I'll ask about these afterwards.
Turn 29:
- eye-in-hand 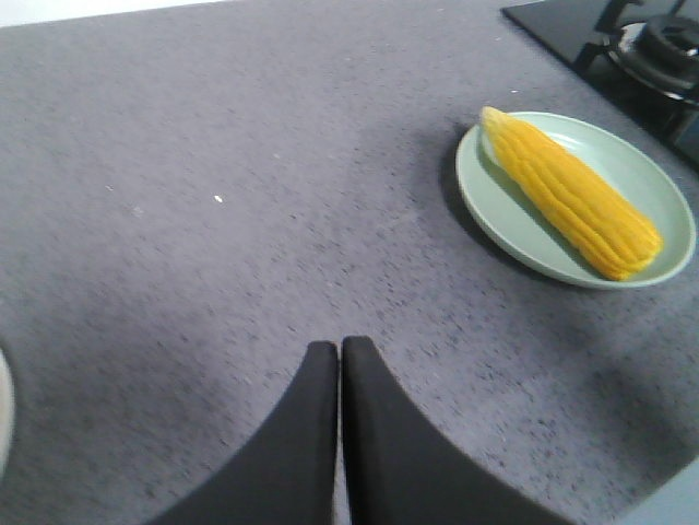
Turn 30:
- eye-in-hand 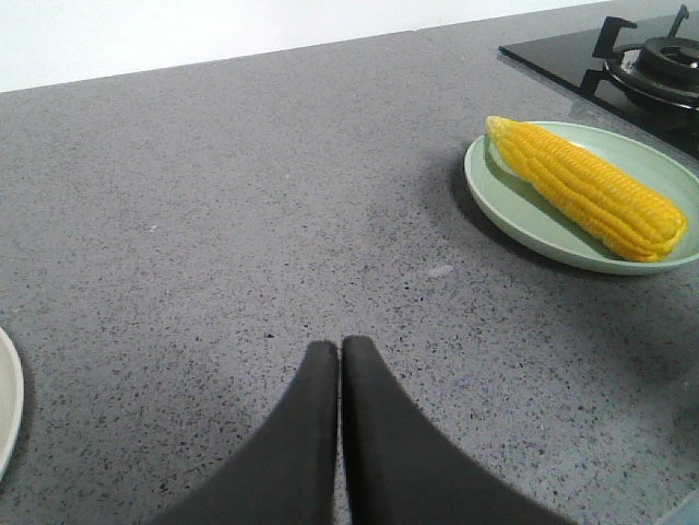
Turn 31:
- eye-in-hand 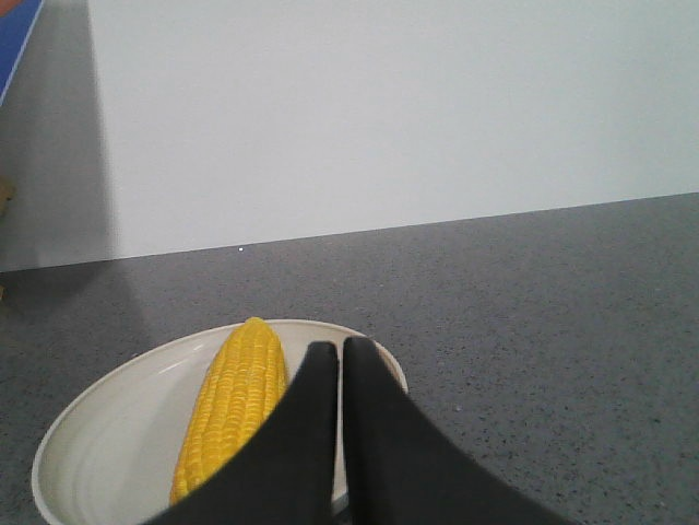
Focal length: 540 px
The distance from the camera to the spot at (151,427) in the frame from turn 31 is 31 cm.
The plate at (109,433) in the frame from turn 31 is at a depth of 30 cm.
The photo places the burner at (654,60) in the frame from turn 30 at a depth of 64 cm.
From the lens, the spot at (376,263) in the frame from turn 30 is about 38 cm away.
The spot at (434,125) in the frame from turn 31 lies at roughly 64 cm from the camera.
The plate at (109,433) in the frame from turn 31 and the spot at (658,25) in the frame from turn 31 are 66 cm apart.
